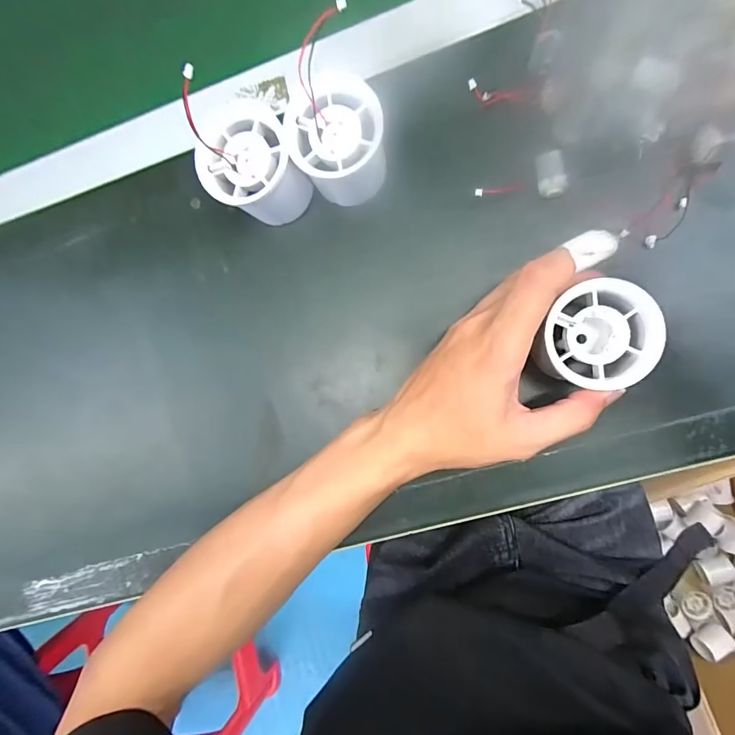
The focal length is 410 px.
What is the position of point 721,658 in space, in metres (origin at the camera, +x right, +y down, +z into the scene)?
(0.697, 0.573, 0.816)

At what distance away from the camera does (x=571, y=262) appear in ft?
0.61

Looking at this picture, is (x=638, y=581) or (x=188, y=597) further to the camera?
(x=638, y=581)

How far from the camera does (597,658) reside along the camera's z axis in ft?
1.04

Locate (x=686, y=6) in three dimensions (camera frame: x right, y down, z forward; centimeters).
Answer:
(16.9, -19.2, 22.0)

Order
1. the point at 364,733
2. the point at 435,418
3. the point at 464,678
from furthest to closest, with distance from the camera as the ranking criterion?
the point at 464,678
the point at 364,733
the point at 435,418

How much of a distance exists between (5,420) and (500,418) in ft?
1.69

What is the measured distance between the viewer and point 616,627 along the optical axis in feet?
1.10

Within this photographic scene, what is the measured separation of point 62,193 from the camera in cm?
38.3

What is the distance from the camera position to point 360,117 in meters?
0.24

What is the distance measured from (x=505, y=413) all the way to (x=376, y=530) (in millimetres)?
126

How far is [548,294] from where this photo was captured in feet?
0.62

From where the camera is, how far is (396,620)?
358mm

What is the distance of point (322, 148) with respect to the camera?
0.801ft

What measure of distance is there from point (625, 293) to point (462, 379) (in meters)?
0.10

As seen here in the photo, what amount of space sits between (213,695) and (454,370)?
4.367ft

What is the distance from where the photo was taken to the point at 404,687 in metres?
0.31

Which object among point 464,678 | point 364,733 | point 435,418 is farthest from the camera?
point 464,678

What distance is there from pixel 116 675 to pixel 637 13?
0.48 m

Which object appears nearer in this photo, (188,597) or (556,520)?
(188,597)

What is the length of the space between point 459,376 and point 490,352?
0.02 m

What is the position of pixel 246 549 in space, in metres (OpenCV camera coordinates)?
(-0.070, 0.106, 0.241)

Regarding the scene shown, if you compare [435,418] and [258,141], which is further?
[258,141]
